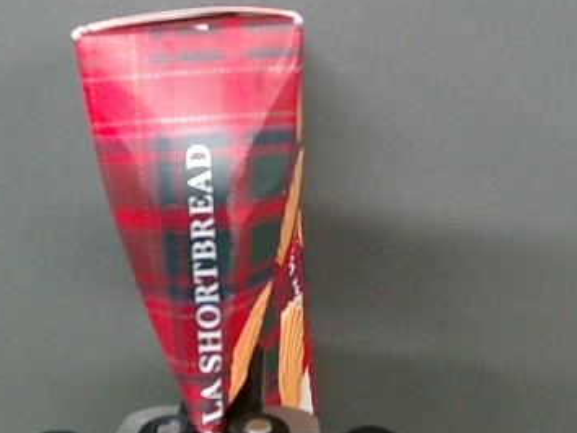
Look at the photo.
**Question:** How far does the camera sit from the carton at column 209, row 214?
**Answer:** Its depth is about 11.3 cm.

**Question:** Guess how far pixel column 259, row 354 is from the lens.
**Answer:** 13.2 cm or so.

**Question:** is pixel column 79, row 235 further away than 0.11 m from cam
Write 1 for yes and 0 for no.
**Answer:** 1

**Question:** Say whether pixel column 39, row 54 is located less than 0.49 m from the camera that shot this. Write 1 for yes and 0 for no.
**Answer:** 1

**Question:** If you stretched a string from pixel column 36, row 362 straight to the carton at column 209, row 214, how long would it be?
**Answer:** Looks like 16.0 cm.

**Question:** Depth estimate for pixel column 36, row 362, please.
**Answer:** It's about 23.9 cm away.

